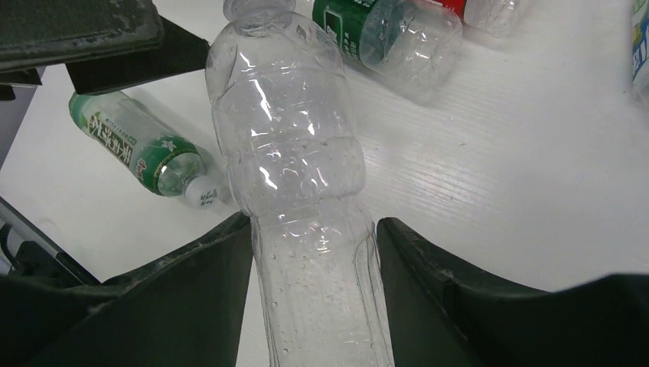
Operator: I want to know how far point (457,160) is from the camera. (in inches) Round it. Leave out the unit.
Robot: 11
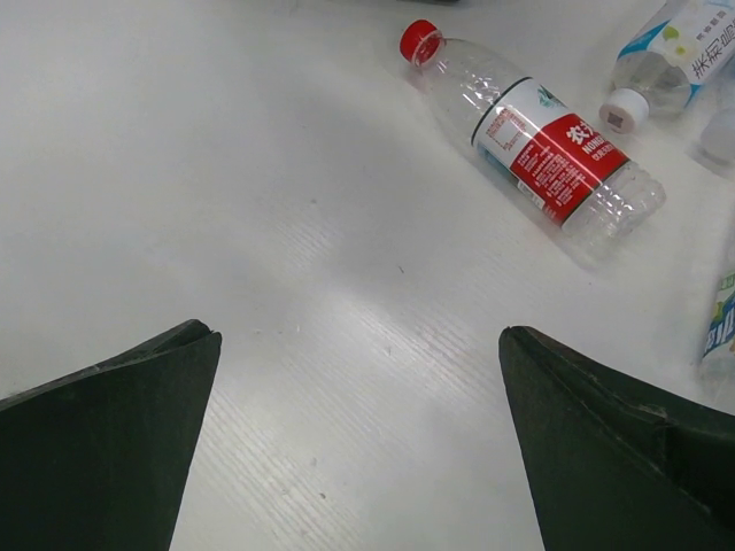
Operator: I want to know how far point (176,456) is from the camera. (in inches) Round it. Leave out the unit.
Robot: 5
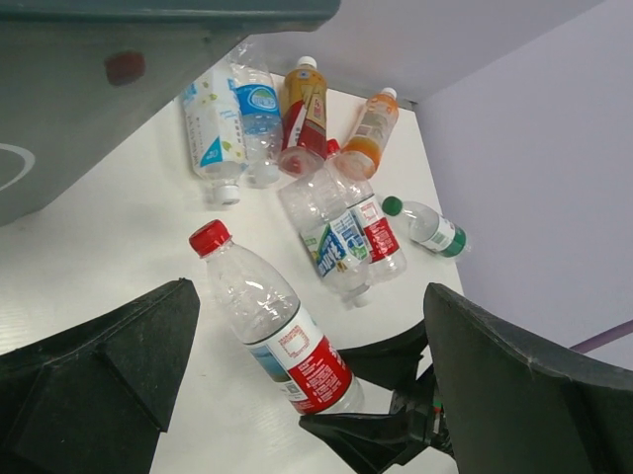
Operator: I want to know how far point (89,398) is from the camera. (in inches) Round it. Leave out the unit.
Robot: 3
